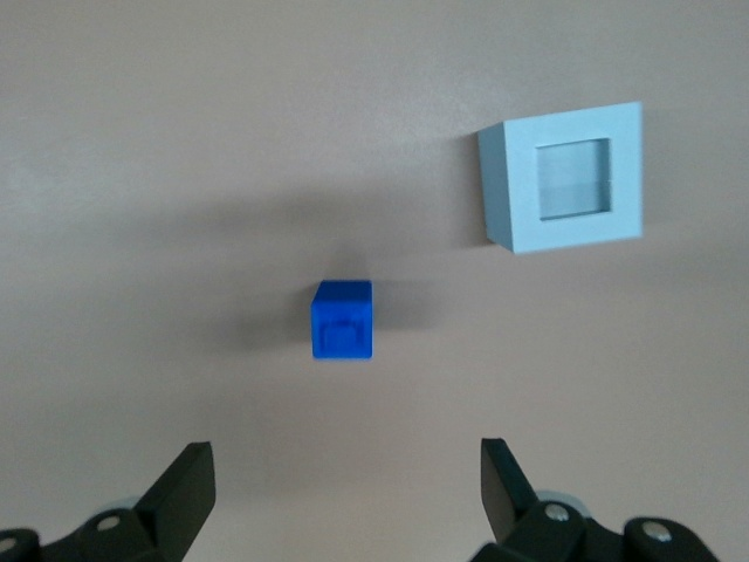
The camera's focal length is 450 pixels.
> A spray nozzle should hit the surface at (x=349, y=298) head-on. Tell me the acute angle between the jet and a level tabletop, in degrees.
Approx. 3 degrees.
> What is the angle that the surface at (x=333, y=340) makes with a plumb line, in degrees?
Approx. 84 degrees.
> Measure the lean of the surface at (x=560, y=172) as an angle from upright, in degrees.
Approx. 87 degrees.
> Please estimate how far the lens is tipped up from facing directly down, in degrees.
Approx. 12 degrees.
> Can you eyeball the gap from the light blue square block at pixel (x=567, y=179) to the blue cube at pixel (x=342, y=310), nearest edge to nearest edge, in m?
Approx. 0.098 metres.
